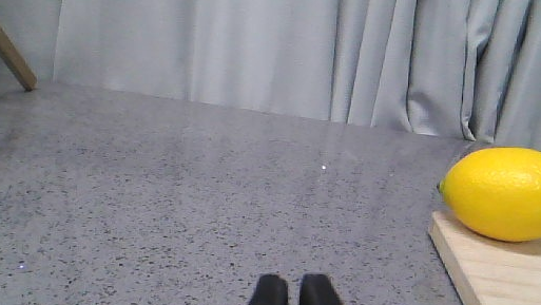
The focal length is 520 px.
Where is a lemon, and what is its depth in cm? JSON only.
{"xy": [509, 193], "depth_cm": 34.3}
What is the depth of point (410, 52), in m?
0.691
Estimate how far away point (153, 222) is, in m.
0.362
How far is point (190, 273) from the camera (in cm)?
30.8
